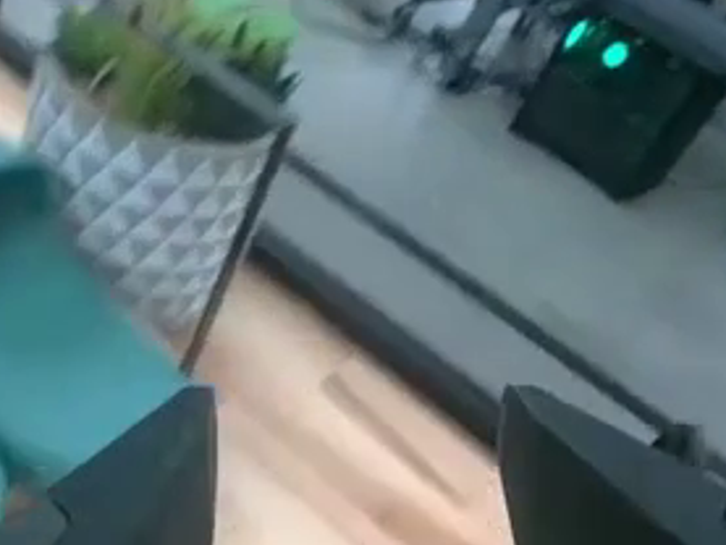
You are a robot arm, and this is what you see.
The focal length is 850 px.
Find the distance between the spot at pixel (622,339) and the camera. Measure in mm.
About 2250 mm
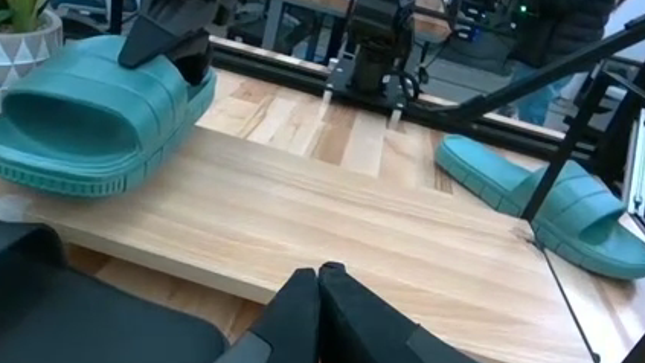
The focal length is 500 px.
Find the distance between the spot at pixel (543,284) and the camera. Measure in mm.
About 373 mm
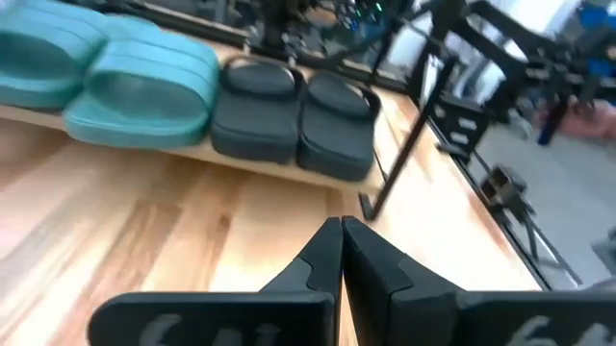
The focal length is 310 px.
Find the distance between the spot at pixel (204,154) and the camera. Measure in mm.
About 278 mm
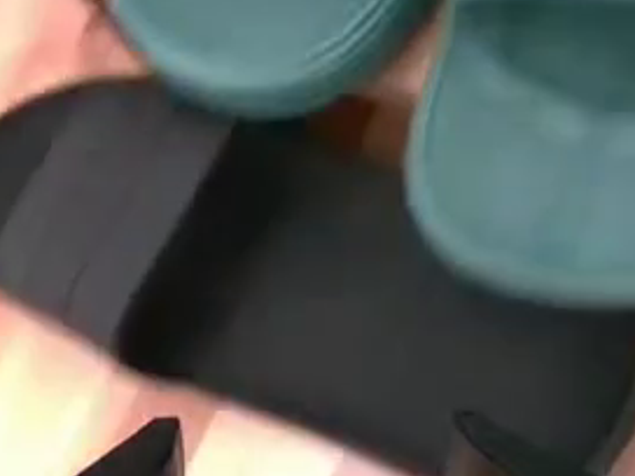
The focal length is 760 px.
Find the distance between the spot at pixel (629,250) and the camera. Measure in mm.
About 169 mm
